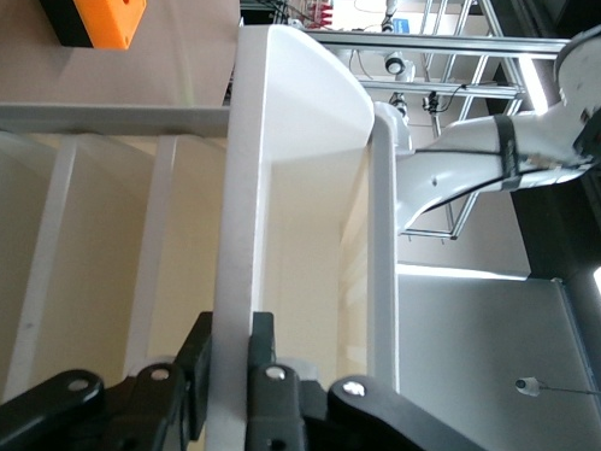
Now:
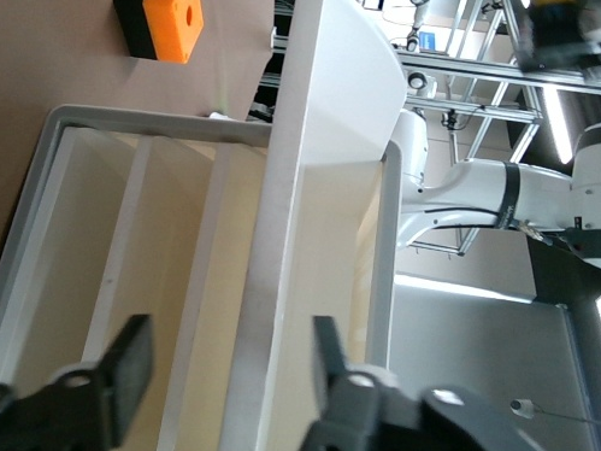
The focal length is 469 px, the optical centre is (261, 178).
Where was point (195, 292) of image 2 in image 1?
[140, 326]
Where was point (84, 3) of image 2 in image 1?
out of view
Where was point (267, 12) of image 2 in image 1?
[232, 2]
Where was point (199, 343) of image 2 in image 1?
hidden
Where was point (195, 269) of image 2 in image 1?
[138, 296]
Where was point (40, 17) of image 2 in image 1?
out of view
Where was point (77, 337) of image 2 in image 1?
out of view
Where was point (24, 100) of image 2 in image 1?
out of view
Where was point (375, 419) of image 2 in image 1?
on the gripper
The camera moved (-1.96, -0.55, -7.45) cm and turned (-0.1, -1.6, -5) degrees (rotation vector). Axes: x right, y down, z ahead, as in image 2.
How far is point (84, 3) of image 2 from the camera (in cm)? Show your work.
In image 1: out of view, so can't triangulate
Estimated depth ≈ 41.7 cm
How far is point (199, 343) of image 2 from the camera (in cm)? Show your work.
In image 1: hidden, so can't triangulate
Estimated depth ≈ 33.1 cm
